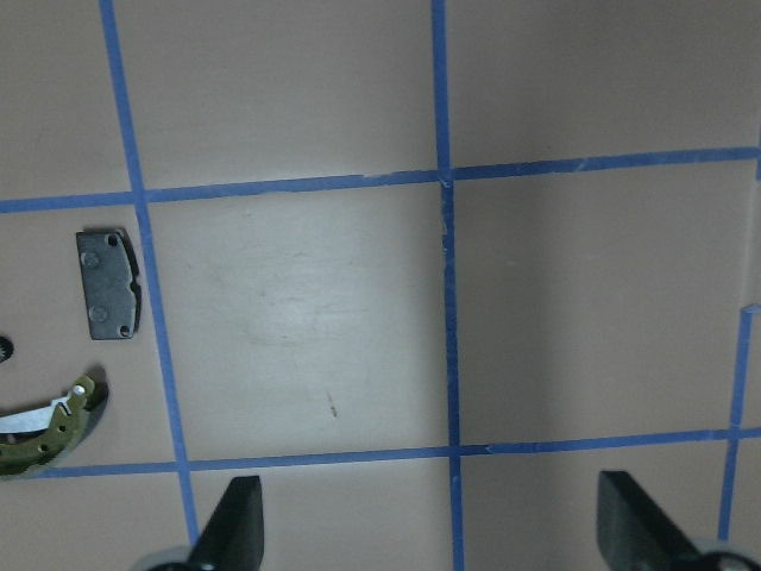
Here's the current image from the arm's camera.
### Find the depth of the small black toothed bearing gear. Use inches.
18.1 in

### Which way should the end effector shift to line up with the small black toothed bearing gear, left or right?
left

